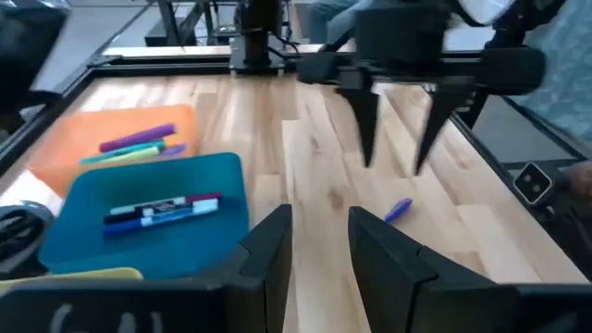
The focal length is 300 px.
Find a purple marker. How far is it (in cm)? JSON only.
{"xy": [161, 130], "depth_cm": 45.9}
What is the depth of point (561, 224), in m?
0.366
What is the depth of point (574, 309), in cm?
3.6
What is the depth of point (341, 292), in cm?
30.9
